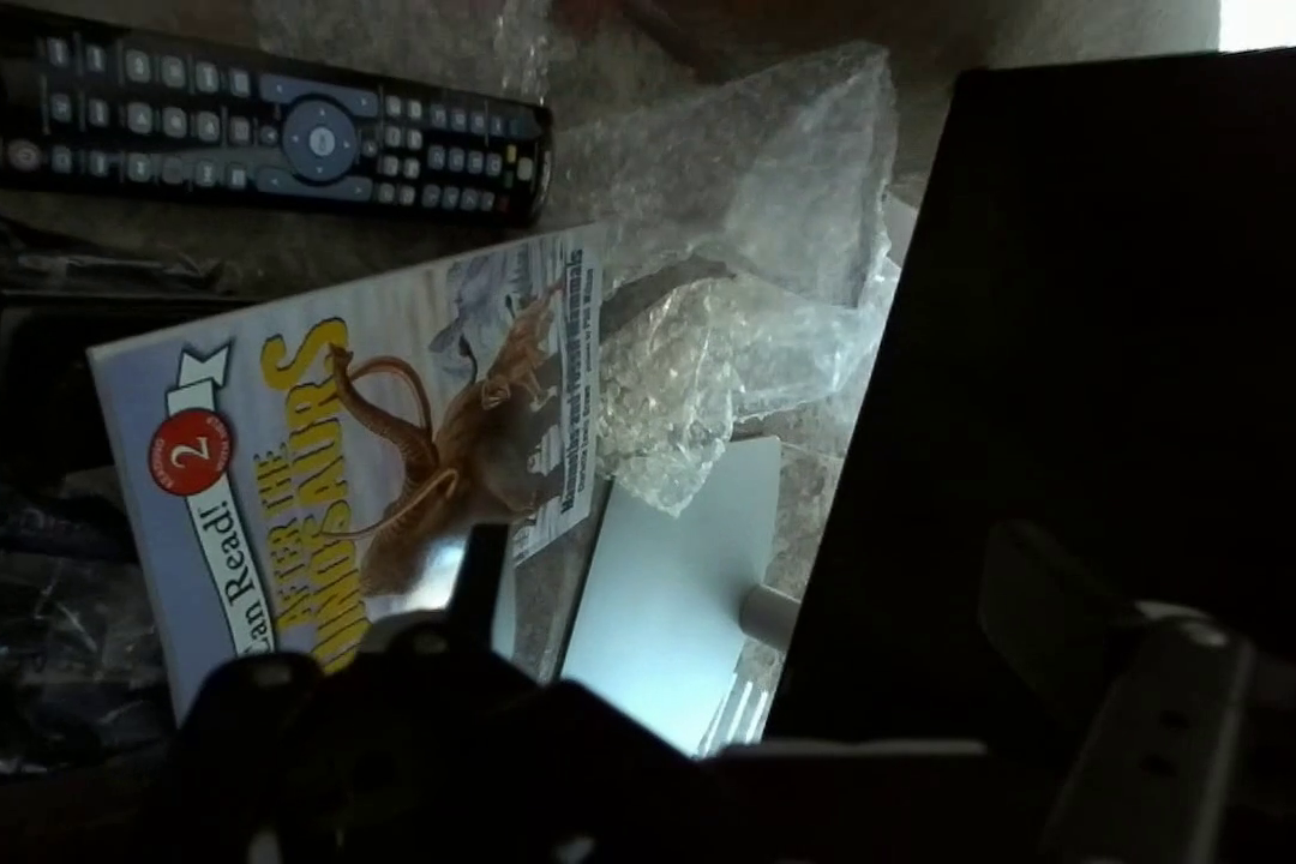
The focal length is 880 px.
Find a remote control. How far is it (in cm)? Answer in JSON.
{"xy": [81, 106], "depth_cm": 24.8}
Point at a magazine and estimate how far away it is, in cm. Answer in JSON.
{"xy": [352, 418], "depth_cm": 29.8}
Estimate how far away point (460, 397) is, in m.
0.35
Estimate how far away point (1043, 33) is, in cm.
39.0
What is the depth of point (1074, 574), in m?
0.13
